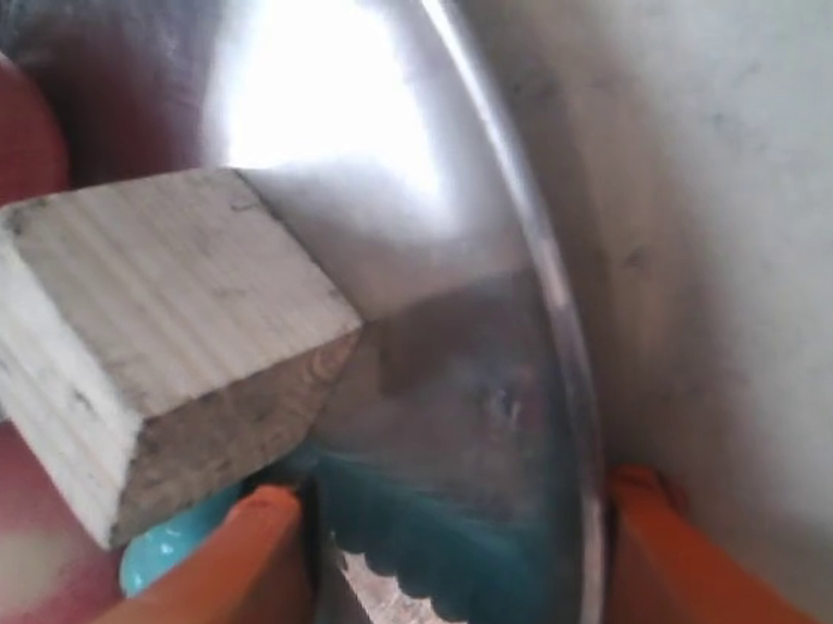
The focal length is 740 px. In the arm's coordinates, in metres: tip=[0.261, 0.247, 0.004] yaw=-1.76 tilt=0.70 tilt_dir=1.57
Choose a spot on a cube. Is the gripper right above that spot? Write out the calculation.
Cube: pixel (151, 343)
Spot straight below the gripper: (514, 477)
Error right in the picture ≈ -0.057 m
Error up in the picture ≈ 0.020 m
Picture right, in the arm's axes = (cos(yaw), sin(yaw)) = (cos(-1.76), sin(-1.76)) = (-0.188, -0.982)
Picture up, in the arm's axes = (-sin(yaw), cos(yaw)) = (0.982, -0.188)
Move = error right · picture right + error up · picture up = -0.057 · (-0.188, -0.982) + 0.020 · (0.982, -0.188) = (0.030, 0.052) m
Goal = tip + move = (0.261, 0.247) + (0.030, 0.052) = (0.291, 0.299) m
Distance to move = √(0.030² + 0.052²) = 0.060 m
Lined up (within 0.02 m)? 0.060 ≥ 0.02, so no
